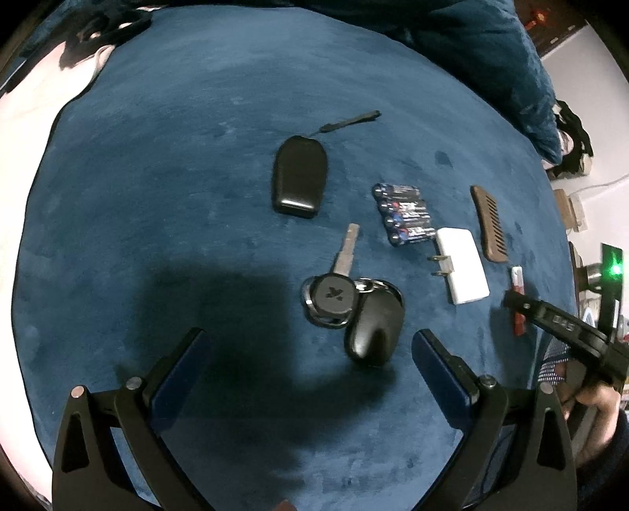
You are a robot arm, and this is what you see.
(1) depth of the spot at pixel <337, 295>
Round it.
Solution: 14cm
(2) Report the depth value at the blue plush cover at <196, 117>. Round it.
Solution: 15cm
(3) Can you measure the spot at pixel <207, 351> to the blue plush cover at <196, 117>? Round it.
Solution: 17cm
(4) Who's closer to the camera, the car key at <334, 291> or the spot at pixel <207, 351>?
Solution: the spot at pixel <207, 351>
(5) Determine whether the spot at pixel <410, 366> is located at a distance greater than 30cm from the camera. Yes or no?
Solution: no
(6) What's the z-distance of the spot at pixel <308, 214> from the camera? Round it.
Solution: 15cm
